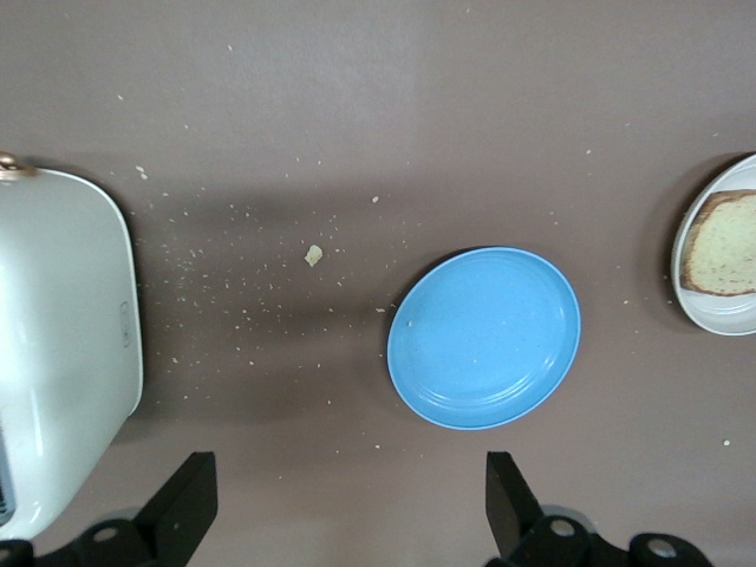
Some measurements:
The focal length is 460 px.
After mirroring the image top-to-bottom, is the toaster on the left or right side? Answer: left
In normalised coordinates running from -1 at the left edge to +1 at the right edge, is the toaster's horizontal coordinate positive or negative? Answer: negative
